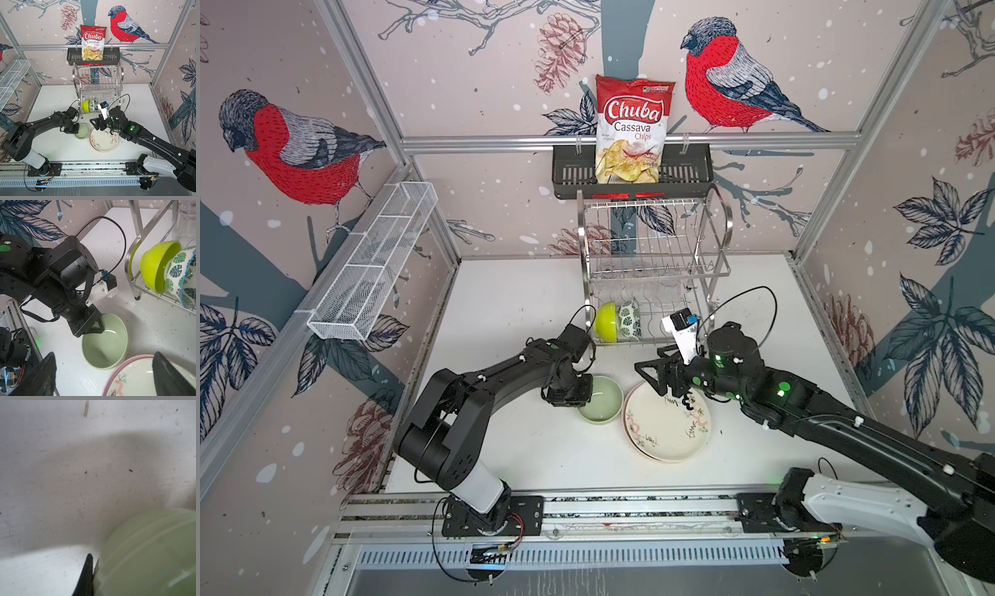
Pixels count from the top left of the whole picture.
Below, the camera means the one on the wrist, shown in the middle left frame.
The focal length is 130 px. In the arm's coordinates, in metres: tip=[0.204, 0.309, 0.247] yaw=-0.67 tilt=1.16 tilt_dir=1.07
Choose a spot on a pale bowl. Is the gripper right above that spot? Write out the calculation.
Pale bowl: at (104, 342)
Where the gripper would land: (143, 378)
Error right in the picture ≈ -0.086 m
Error up in the picture ≈ 0.076 m
Picture right, in the arm's axes = (cos(yaw), sin(yaw)) = (cos(-0.67), sin(-0.67)) = (0.784, -0.621)
Picture up, in the arm's axes = (-sin(yaw), cos(yaw)) = (0.621, 0.784)
Move = error right * picture right + error up * picture up = -0.086 * (0.784, -0.621) + 0.076 * (0.621, 0.784) = (-0.020, 0.113) m
Goal = tip + move = (0.204, 0.309) + (-0.020, 0.113) = (0.184, 0.422) m
Length of the move = sqrt((-0.020)^2 + 0.113^2) = 0.115 m
Lined up (within 0.02 m)? 0.115 >= 0.02, so no
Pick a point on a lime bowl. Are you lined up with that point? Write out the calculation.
Lime bowl: at (153, 263)
Where the gripper would land: (143, 378)
Error right in the picture ≈ 0.068 m
Error up in the picture ≈ 0.166 m
Picture right, in the arm's axes = (cos(yaw), sin(yaw)) = (cos(-0.67), sin(-0.67)) = (0.784, -0.621)
Picture up, in the arm's axes = (-sin(yaw), cos(yaw)) = (0.621, 0.784)
Move = error right * picture right + error up * picture up = 0.068 * (0.784, -0.621) + 0.166 * (0.621, 0.784) = (0.156, 0.088) m
Goal = tip + move = (0.204, 0.309) + (0.156, 0.088) = (0.360, 0.397) m
Length of the move = sqrt(0.156^2 + 0.088^2) = 0.179 m
Lined up (within 0.02 m)? 0.179 >= 0.02, so no
